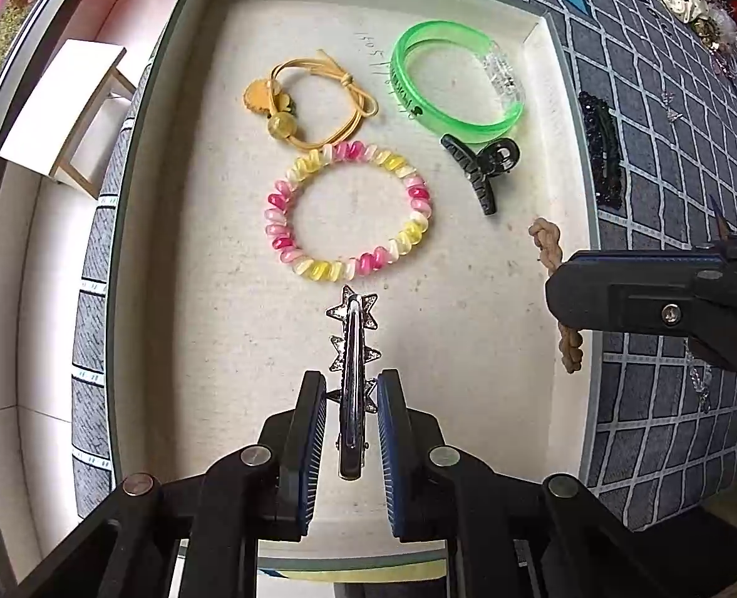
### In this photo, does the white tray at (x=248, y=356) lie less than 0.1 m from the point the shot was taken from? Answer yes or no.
No.

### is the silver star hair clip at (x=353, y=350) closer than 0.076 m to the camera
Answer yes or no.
No.

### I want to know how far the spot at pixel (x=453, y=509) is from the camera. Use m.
Depth: 0.07 m.

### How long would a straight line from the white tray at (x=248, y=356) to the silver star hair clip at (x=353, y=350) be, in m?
The distance is about 0.06 m.

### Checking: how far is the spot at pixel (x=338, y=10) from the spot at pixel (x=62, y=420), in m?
It comes to 0.91 m.

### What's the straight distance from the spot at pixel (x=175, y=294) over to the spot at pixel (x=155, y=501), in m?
0.11 m or so.

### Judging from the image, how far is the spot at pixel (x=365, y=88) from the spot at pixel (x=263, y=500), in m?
I'd say 0.19 m.

